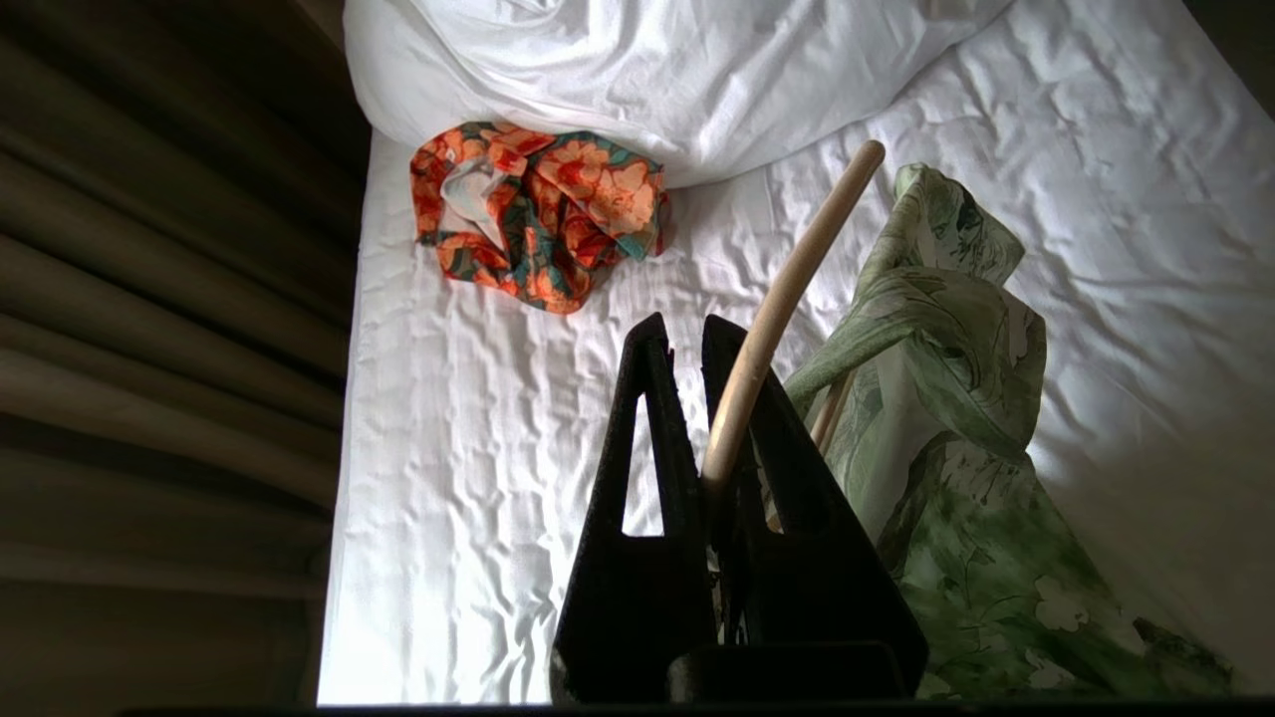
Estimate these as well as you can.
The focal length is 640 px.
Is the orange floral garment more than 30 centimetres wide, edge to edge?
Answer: no
